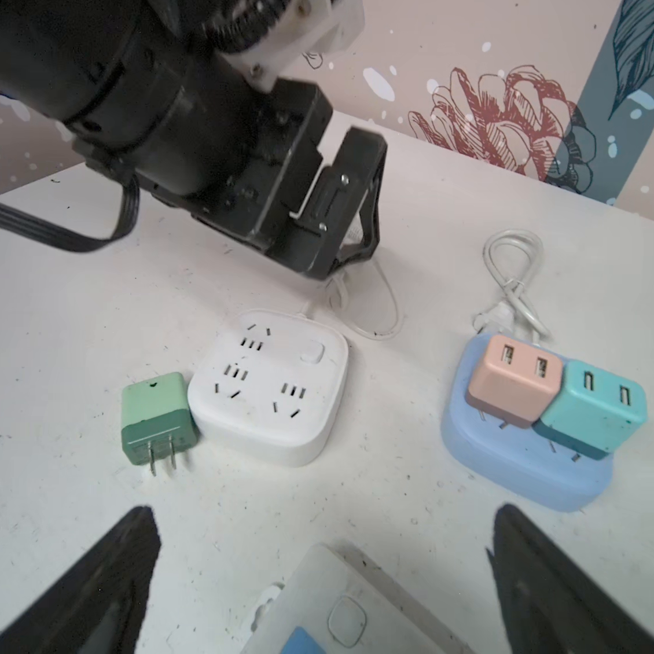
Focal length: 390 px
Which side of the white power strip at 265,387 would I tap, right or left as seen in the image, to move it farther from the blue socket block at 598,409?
right
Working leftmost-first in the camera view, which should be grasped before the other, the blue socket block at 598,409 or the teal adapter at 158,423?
the teal adapter
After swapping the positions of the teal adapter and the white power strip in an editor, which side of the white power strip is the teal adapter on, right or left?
right
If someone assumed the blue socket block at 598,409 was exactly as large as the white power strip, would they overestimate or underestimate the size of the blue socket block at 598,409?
overestimate
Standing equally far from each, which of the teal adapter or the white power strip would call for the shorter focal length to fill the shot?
the white power strip
